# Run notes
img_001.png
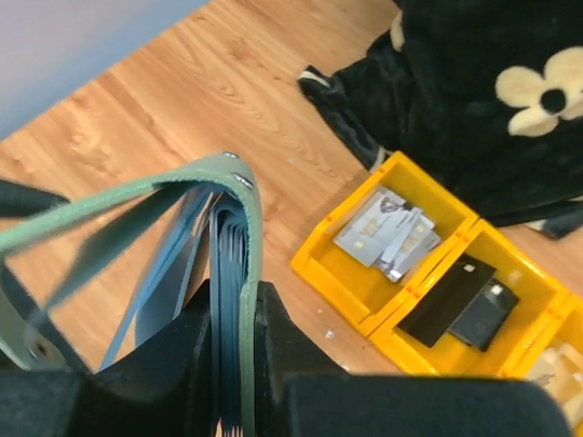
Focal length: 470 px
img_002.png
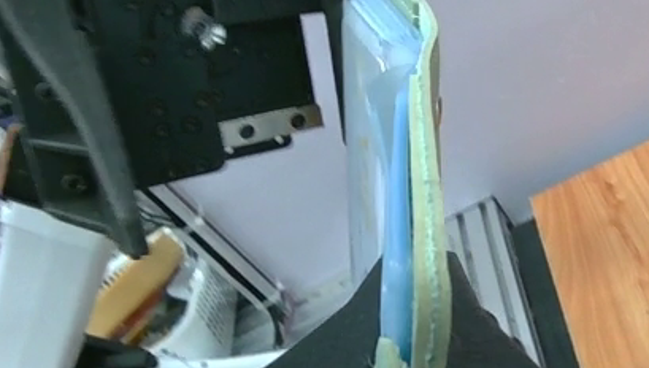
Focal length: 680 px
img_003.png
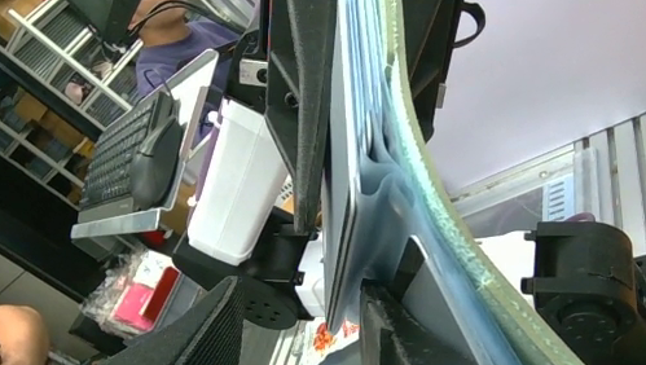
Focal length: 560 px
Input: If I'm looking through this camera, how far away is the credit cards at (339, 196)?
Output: 0.134 meters from the camera.
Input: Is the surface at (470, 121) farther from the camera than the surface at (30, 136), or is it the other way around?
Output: Looks like the surface at (30, 136).
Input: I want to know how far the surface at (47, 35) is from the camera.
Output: The camera is 4.012 meters from the surface at (47, 35).
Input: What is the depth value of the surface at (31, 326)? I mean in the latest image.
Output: 1.064 meters, roughly.
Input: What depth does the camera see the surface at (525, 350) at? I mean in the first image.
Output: I'd estimate 0.480 meters.
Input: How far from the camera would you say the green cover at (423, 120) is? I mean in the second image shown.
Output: Close to 0.107 meters.
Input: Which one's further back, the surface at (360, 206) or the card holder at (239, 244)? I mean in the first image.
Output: The surface at (360, 206) is farther.
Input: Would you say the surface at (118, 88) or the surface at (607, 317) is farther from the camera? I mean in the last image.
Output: The surface at (118, 88), by depth.
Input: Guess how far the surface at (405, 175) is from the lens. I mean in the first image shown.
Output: About 0.559 meters.
